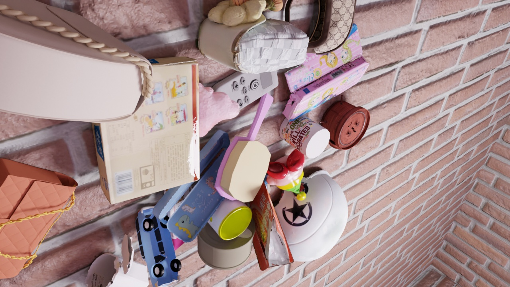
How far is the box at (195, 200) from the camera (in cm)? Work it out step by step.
Edge pixels: (229, 140), (161, 222)
Real span ≈ 20.8 cm
Span in the image = √((229 − 161)² + (222 − 140)²) = 107 px
Focal length ≈ 370 px
Distance = focal length × real span / span in the image = 370 × 20.8 / 107 = 71.9 cm
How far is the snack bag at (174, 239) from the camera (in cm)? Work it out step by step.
Edge pixels: (168, 189), (174, 250)
Real span ≈ 12.6 cm
Span in the image = √((174 − 168)² + (250 − 189)²) = 61 px
Distance = focal length × real span / span in the image = 370 × 12.6 / 61 = 76.4 cm
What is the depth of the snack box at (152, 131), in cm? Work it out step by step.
Edge pixels: (149, 59), (149, 194)
Real span ≈ 20.9 cm
Span in the image = 194 − 59 = 135 px
Distance = focal length × real span / span in the image = 370 × 20.9 / 135 = 57.3 cm
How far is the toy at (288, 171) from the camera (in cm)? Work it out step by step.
Edge pixels: (297, 149), (297, 199)
Real span ≈ 12.1 cm
Span in the image = 199 − 149 = 50 px
Distance = focal length × real span / span in the image = 370 × 12.1 / 50 = 89.5 cm
